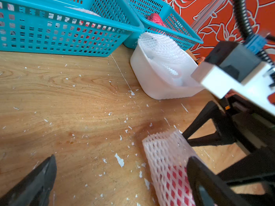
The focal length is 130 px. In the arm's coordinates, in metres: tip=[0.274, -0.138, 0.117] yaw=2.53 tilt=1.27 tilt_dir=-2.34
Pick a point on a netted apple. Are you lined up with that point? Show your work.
Netted apple: pixel (168, 166)
Going straight down, the gripper lands at: (83, 188)
Offset right in the image ≈ 0.107 m
Offset up in the image ≈ 0.027 m
Image right, in the arm's axes = (cos(yaw), sin(yaw)) = (cos(2.53), sin(2.53)) = (-0.819, 0.574)
Image up, in the arm's axes = (-sin(yaw), cos(yaw)) = (-0.574, -0.819)
Move = offset right × image right + offset up × image up = 0.107 × (-0.819, 0.574) + 0.027 × (-0.574, -0.819) = (-0.103, 0.039) m
Target = tip + move = (0.274, -0.138) + (-0.103, 0.039) = (0.171, -0.099) m
Distance to move = √((-0.103)² + 0.039²) = 0.110 m
Lined up (within 0.02 m)? 0.110 ≥ 0.02, so no
